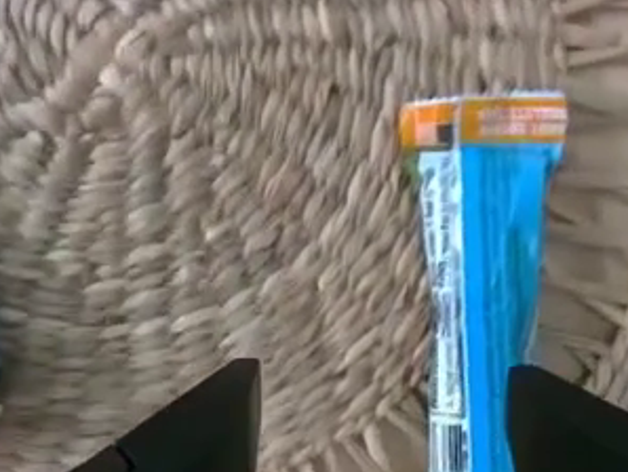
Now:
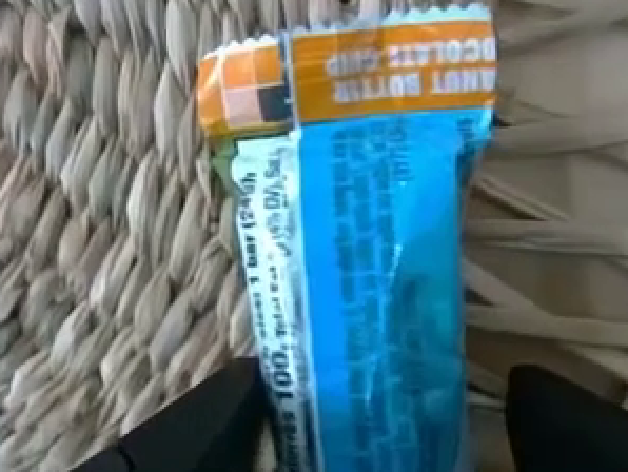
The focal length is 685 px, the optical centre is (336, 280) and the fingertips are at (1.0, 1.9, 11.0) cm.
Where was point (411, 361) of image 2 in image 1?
[515, 268]
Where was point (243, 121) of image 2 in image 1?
[425, 141]
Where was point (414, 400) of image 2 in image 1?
[516, 288]
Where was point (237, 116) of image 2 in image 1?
[422, 138]
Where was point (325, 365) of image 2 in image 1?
[470, 266]
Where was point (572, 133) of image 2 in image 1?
[601, 180]
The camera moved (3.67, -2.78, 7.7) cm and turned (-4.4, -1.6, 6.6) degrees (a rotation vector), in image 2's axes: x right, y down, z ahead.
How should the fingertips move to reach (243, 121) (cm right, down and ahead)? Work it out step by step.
In image 1: (425, 141)
Lens distortion: small
Corrected for the turn = (425, 141) rotated by (4.4, 1.6, -6.6) degrees = (426, 74)
Parallax in x = 426 − 243 = 183 px
Pixels from centre = 426 − 336 = 90 px
Depth = (focal length × move right − pixels from centre × move ahead) / parallax = (685 × 3.67 − 90 × 7.7) / 183 = (2513.95 − 693) / 183 = 1820.95 / 183 = 10.0 cm
Right of the camera = (x − centre x) × depth / focal length = (243 − 336) × 10.0 / 685 = -1.4 cm
Down from the camera = (y − centre y) × depth / focal length = (121 − 280) × 10.0 / 685 = -2.3 cm
Offset = (right, down, depth) − fingertips = (-1.4, -2.3, 10.0) − (1.0, 1.9, 11.0) = (-2.4, -4.2, -1.0) cm
Would closing now pinch that exact spot? no
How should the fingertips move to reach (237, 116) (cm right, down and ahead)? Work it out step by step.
In image 1: (422, 138)
Lens distortion: small
Corrected for the turn = (422, 138) rotated by (4.4, 1.6, -6.6) degrees = (423, 71)
Parallax in x = 423 − 237 = 186 px
Pixels from centre = 423 − 336 = 87 px
Depth = (focal length × move right − pixels from centre × move ahead) / parallax = (685 × 3.67 − 87 × 7.7) / 186 = (2513.95 − 669.9) / 186 = 1844.05 / 186 = 9.9 cm
Right of the camera = (x − centre x) × depth / focal length = (237 − 336) × 9.9 / 685 = -1.4 cm
Down from the camera = (y − centre y) × depth / focal length = (116 − 280) × 9.9 / 685 = -2.4 cm
Offset = (right, down, depth) − fingertips = (-1.4, -2.4, 9.9) − (1.0, 1.9, 11.0) = (-2.4, -4.3, -1.1) cm
Would closing now pinch that exact spot? no
